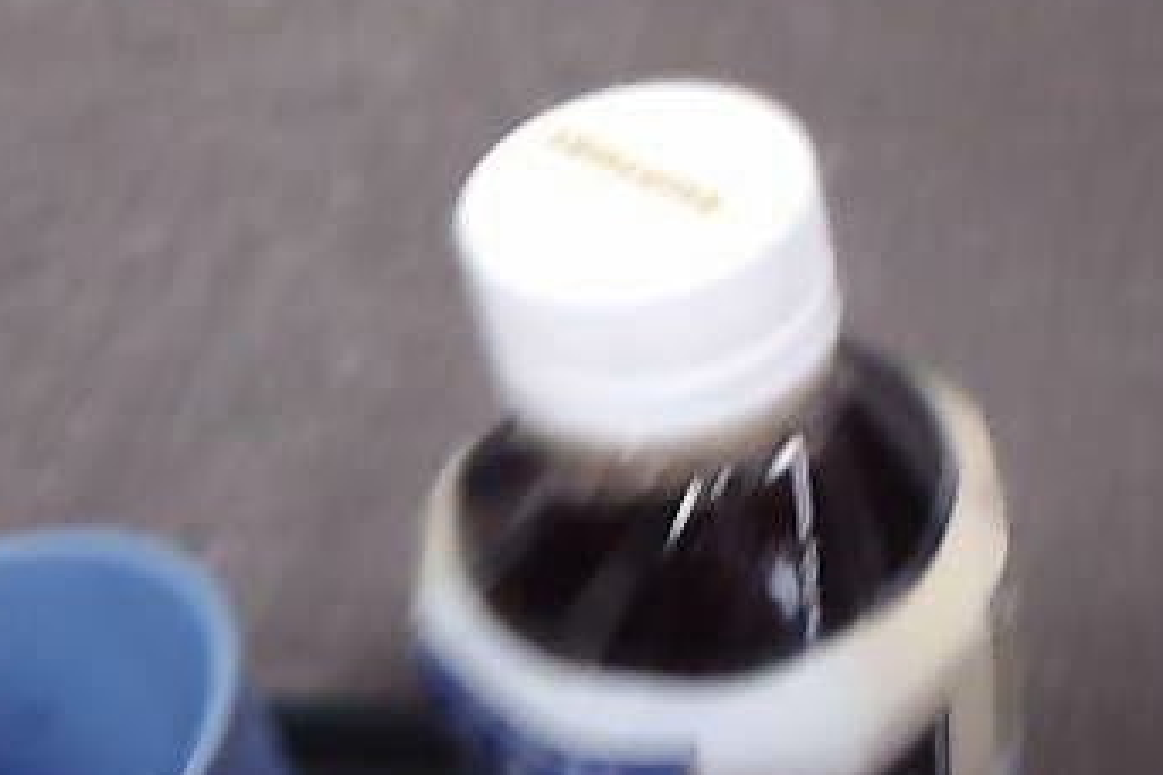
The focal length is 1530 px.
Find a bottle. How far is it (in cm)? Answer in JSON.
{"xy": [712, 589], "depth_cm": 13.3}
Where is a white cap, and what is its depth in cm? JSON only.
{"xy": [644, 226], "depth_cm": 12.5}
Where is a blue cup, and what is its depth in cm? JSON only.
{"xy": [39, 698], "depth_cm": 26.6}
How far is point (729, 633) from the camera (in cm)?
13.3
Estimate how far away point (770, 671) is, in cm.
13.3
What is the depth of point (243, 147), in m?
0.537
